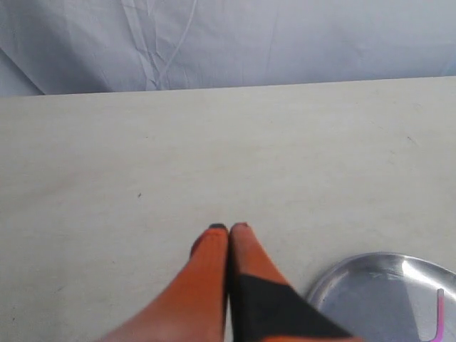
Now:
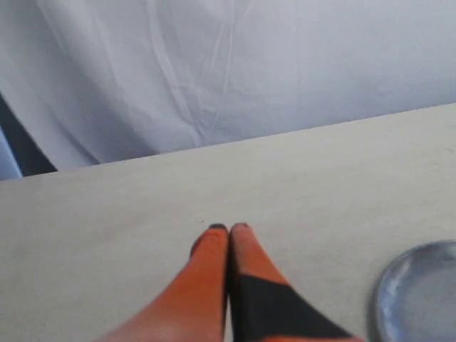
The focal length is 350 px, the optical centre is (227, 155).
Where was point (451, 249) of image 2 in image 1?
[382, 260]
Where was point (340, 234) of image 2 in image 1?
[283, 228]
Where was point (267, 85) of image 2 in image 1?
[239, 22]
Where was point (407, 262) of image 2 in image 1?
[340, 270]
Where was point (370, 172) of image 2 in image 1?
[326, 154]
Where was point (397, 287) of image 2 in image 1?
[326, 297]
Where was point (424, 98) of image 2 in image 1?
[398, 63]
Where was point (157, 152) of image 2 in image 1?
[103, 79]
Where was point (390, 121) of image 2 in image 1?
[359, 90]
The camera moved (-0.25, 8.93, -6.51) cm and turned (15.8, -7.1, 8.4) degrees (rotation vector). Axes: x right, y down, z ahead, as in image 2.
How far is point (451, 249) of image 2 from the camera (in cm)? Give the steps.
Match in image 1: (382, 260)
Lens distortion: small
Without the rotation = (382, 260) rotated by (-15.8, 7.1, -8.4) degrees = (487, 357)
Parallax in y = 357 - 249 = 108 px
Pixels from centre = 357 - 155 = 202 px
Depth = (focal length · move down - pixels from centre · move ahead) / parallax = (350 · 8.93 - 202 · (-6.51)) / 108 = (3125.5 - (-1315.02)) / 108 = 4440.52 / 108 = 41.1 cm
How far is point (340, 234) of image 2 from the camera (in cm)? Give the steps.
Match in image 1: (283, 228)
Lens distortion: small
Without the rotation = (283, 228) rotated by (-15.8, 7.1, -8.4) degrees = (356, 328)
Parallax in y = 328 - 234 = 94 px
Pixels from centre = 328 - 155 = 173 px
Depth = (focal length · move down - pixels from centre · move ahead) / parallax = (350 · 8.93 - 173 · (-6.51)) / 94 = (3125.5 - (-1126.23)) / 94 = 4251.73 / 94 = 45.2 cm
